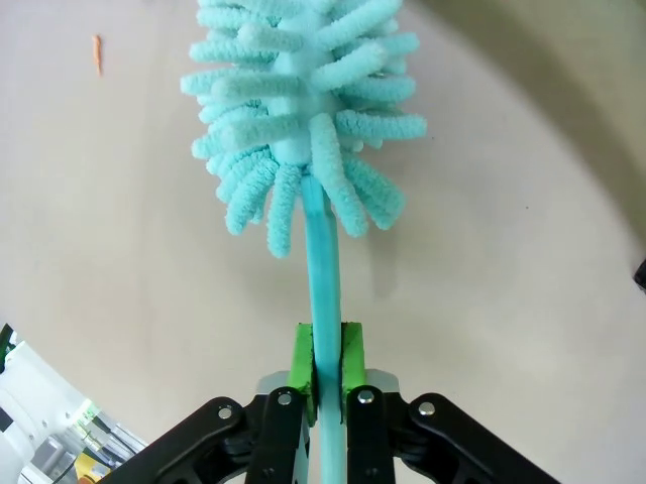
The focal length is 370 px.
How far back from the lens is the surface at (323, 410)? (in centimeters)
12.5 cm.

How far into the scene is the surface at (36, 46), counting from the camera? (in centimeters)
19.0 cm.

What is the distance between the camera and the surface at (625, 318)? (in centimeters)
21.2 cm.

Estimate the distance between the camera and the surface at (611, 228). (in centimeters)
19.3 cm.

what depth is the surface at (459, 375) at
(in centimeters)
24.0 cm.

